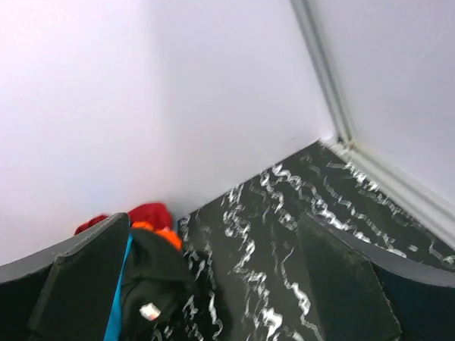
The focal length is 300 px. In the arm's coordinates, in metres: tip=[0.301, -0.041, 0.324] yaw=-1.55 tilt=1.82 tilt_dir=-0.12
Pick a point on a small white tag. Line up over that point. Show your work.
Small white tag: pixel (149, 311)
Where the gripper would land: below the image
Offset right in the image ~ -0.237 m
Offset up in the image ~ 0.150 m
Image right, in the arm's axes = (cos(yaw), sin(yaw)) = (cos(-1.55), sin(-1.55)) = (0.021, -1.000)
Image up, in the arm's axes = (-sin(yaw), cos(yaw)) = (1.000, 0.021)
Move = offset right * image right + offset up * image up = -0.237 * (0.021, -1.000) + 0.150 * (1.000, 0.021) = (0.145, 0.240) m
Goal = tip + move = (0.301, -0.041) + (0.145, 0.240) = (0.446, 0.199) m
Distance to move = sqrt(0.145**2 + 0.240**2) = 0.280 m
Lined up to begin with (within 0.02 m)? 0.280 >= 0.02, so no
